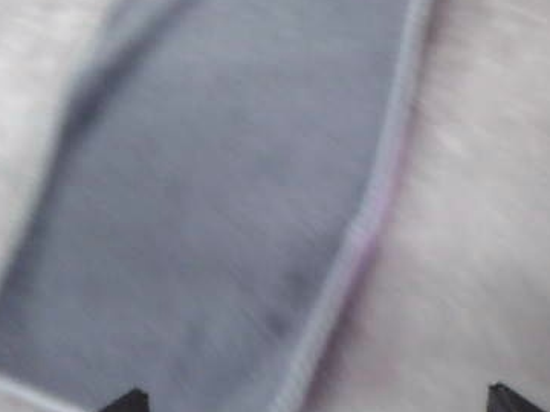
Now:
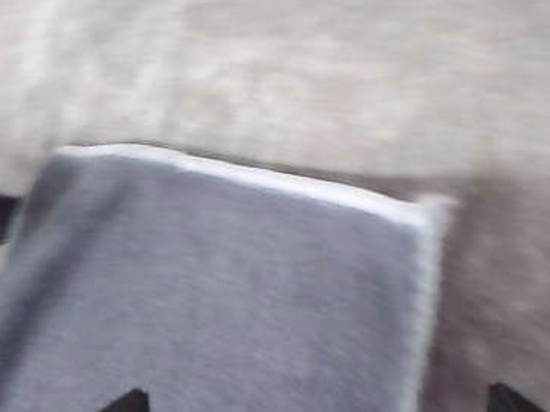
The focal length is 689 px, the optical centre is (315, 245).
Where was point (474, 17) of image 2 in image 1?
out of view
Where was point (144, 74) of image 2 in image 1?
out of view
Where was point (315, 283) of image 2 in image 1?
[343, 6]
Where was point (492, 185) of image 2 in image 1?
out of view
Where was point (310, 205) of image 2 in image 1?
out of view
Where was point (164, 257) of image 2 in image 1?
[226, 26]
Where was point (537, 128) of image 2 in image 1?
out of view
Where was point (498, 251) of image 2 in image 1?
out of view
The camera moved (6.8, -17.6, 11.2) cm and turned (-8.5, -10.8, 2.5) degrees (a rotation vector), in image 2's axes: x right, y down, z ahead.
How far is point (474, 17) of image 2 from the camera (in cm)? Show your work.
Same point in image 1: out of view, so can't triangulate
Estimated depth ≈ 17.4 cm
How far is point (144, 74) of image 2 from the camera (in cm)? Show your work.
Same point in image 1: out of view, so can't triangulate
Estimated depth ≈ 27.3 cm
